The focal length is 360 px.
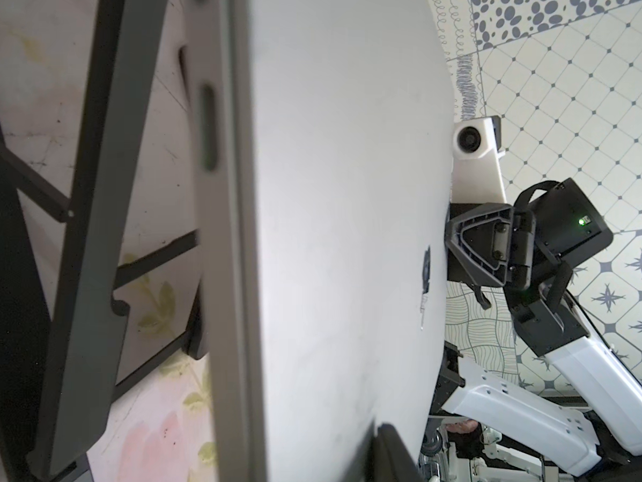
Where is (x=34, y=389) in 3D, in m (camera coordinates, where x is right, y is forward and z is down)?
(-0.128, 0.163, 0.062)

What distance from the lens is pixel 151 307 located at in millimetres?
233

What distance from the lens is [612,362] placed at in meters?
0.409

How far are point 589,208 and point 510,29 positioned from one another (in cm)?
45.5

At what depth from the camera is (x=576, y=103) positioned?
0.631m

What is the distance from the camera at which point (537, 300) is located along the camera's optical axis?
14.77 inches

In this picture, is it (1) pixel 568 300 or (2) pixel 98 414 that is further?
(1) pixel 568 300

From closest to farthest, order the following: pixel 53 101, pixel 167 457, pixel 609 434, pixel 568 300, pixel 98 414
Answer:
pixel 98 414 → pixel 53 101 → pixel 167 457 → pixel 568 300 → pixel 609 434

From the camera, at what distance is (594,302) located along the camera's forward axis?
680mm

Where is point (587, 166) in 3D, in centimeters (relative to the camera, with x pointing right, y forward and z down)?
(47.9, 64.1, -12.6)

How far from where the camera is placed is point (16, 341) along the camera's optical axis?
159mm

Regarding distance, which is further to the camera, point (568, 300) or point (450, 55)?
point (450, 55)

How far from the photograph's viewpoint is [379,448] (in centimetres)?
9.0

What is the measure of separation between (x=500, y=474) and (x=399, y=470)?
151.9 cm

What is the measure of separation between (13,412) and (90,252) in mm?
89

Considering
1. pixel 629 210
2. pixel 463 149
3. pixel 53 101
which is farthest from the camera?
pixel 629 210

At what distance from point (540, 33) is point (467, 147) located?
0.467 meters

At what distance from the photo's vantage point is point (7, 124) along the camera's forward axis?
0.560 ft

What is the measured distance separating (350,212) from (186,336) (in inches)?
7.53

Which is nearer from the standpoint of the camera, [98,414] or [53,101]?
[98,414]

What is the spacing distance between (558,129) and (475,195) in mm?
447

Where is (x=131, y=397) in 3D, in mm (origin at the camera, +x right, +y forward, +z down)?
(-111, 212, 86)

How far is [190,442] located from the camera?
0.248 m
